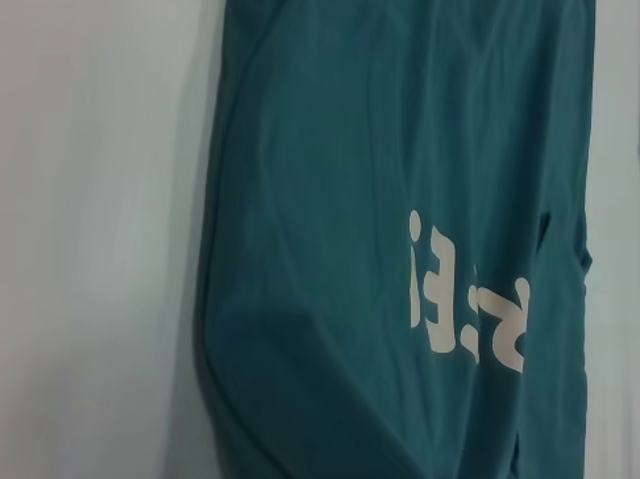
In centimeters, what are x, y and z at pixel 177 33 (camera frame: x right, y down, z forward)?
(-3.7, -5.4, 21.1)

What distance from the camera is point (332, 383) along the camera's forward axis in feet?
0.709

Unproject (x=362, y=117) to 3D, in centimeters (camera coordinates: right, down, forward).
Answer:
(1.5, -4.4, 29.0)

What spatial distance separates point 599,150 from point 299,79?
0.556 meters

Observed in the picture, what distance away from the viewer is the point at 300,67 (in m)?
0.245

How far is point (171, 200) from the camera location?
0.205 meters

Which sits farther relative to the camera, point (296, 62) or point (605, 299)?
point (605, 299)

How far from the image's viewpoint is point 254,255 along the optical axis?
0.693 feet

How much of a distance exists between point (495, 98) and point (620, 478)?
0.473 m

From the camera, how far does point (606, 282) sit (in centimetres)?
73.2

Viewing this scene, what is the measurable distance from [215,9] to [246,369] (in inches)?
3.95

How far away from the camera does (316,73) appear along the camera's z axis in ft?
0.841

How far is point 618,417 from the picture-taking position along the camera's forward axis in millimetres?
754

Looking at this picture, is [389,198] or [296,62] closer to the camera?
[296,62]

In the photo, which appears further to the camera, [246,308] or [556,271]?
[556,271]

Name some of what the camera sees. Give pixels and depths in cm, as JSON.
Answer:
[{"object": "shirt", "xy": [364, 142], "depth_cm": 28.9}]

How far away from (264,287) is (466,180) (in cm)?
20.2

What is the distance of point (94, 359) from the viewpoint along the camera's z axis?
7.05 inches
